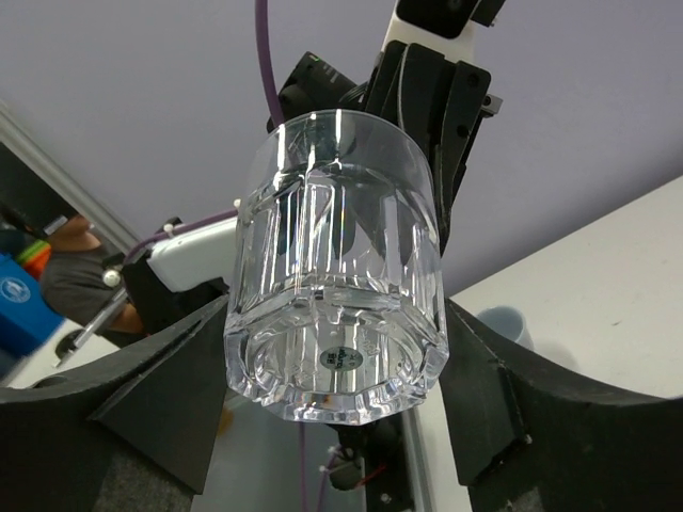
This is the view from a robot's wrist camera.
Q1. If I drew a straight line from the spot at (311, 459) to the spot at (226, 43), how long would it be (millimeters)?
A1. Estimated: 670 mm.

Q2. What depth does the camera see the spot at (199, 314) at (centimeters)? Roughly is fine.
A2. Roughly 12 cm.

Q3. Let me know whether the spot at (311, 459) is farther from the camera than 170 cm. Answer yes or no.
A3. no

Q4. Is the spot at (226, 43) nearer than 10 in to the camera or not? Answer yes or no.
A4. no

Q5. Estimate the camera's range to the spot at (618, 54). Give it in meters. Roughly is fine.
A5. That's 0.64 m.

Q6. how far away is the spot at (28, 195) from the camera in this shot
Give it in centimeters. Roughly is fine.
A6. I'd say 76 cm.

